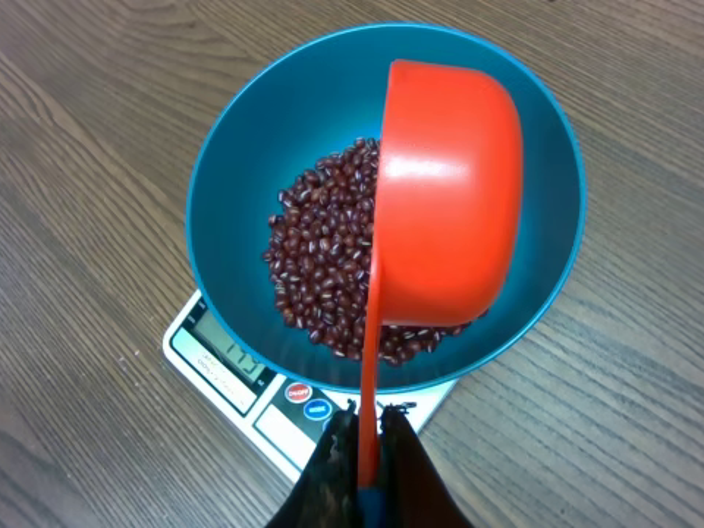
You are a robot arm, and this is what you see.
[request] which of the orange scoop located at x=445, y=191 and the dark red beans located at x=320, y=264 does the camera see from farther away
[A] the orange scoop
[B] the dark red beans
[reply] B
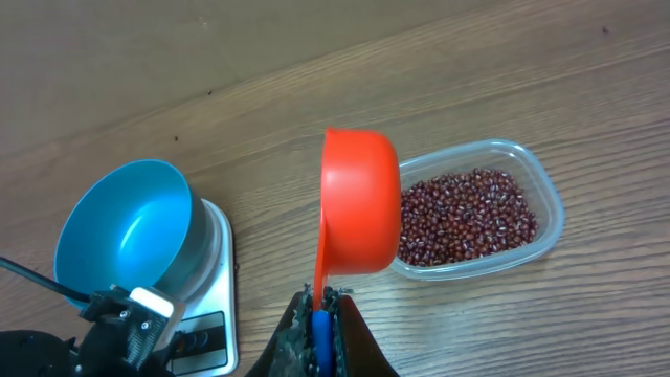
[request] which of the dark red beans located at x=466, y=214 and the surface at x=124, y=325 does the camera see from farther away
[A] the dark red beans located at x=466, y=214
[B] the surface at x=124, y=325
[reply] A
